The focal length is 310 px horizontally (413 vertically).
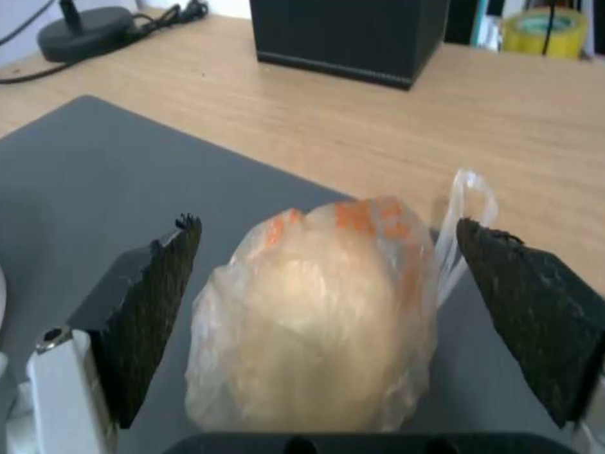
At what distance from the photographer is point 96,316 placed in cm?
7.4

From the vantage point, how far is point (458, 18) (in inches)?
18.99

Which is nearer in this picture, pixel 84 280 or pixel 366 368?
pixel 366 368

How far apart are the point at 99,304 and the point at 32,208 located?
0.807 feet

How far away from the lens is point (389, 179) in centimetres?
22.5

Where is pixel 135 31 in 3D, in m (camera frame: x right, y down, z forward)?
(-0.279, -0.244, 0.522)

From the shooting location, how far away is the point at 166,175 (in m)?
0.26

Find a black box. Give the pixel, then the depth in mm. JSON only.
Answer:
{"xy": [346, 33], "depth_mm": 322}

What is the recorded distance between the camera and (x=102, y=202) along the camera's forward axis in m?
0.25

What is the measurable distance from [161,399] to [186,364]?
16mm

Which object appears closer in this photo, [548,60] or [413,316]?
[413,316]

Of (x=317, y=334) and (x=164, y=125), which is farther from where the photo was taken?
(x=164, y=125)

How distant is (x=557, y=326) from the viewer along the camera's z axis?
7.9cm

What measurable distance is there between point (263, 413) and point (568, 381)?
83 millimetres

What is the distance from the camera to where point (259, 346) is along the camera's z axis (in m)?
0.10

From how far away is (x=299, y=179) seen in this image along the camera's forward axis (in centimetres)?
23.5

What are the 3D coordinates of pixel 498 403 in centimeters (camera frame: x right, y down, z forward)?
(8.2, 5.5, 12.9)

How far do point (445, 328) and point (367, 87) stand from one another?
0.22m
